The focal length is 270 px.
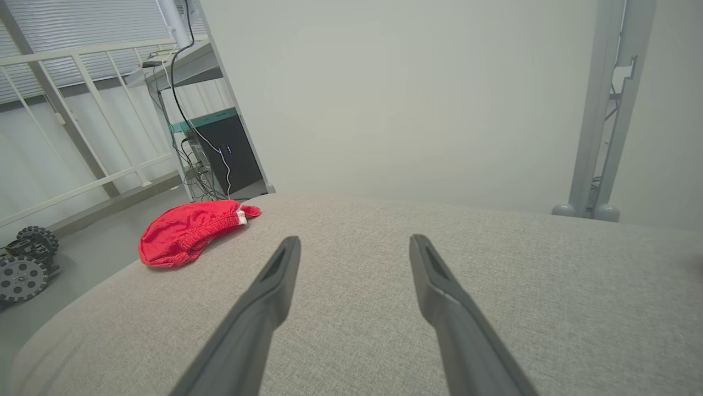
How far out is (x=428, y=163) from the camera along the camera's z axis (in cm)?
68.2

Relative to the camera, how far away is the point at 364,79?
0.67 metres

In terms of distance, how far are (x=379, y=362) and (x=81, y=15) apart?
9.014ft

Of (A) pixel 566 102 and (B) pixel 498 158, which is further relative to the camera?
(B) pixel 498 158

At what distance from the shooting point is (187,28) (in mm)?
1104

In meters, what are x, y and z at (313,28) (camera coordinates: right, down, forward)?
(-0.094, -0.428, 0.684)

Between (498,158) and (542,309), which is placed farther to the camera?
(498,158)

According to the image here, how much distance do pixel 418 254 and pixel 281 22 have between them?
82.5cm

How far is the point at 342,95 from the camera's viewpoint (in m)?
0.73

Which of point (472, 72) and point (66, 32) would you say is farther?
point (66, 32)

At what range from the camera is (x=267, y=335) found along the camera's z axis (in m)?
0.07

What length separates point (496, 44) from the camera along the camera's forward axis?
1.622 ft

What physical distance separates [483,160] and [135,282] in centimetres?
67.4

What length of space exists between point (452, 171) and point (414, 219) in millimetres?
338

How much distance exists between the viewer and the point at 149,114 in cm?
215.3

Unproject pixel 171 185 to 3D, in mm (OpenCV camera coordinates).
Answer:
(-1482, -101, 2235)

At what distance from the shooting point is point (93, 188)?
73.47 inches

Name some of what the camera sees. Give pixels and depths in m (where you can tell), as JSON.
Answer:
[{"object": "wheeled machine", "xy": [22, 263]}, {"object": "garment", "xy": [187, 231], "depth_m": 0.410}]
